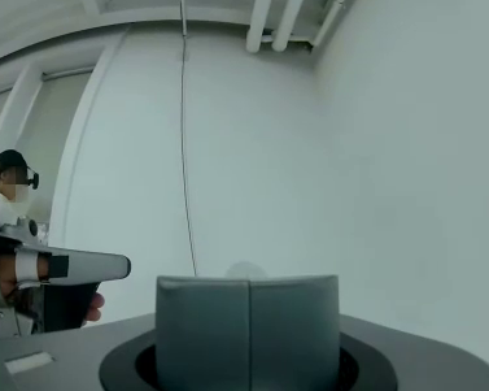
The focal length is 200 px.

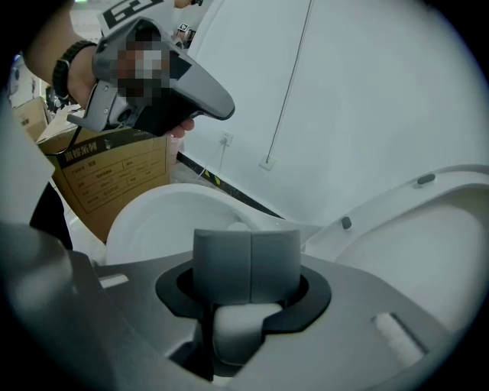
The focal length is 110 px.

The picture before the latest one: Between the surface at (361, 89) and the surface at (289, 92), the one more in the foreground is the surface at (361, 89).
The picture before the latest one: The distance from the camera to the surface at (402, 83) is 54.6 centimetres.
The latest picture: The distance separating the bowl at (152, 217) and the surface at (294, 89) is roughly 85.0 centimetres.
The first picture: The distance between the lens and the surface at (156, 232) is 87.7 centimetres.
